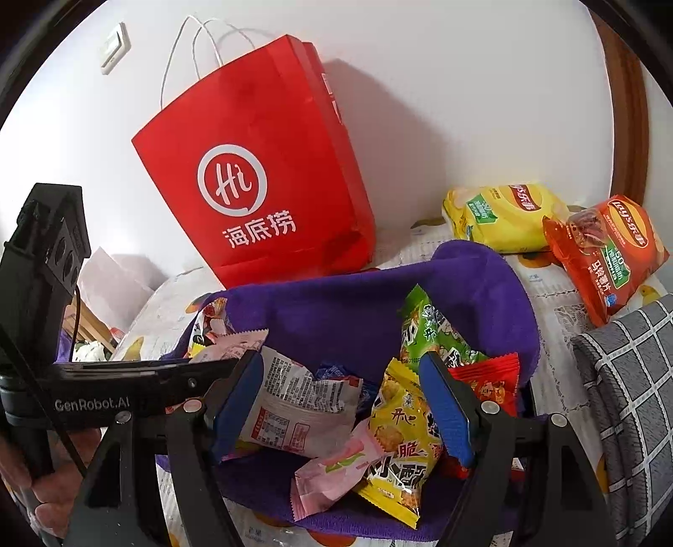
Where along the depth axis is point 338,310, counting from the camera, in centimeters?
Roughly 25.5cm
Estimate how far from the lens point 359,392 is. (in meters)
Roughly 0.159m
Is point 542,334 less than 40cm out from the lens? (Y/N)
Y
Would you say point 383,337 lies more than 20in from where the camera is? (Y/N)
N
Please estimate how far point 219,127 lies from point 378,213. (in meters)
Roughly 0.248m
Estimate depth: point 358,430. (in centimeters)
Roughly 12.9cm
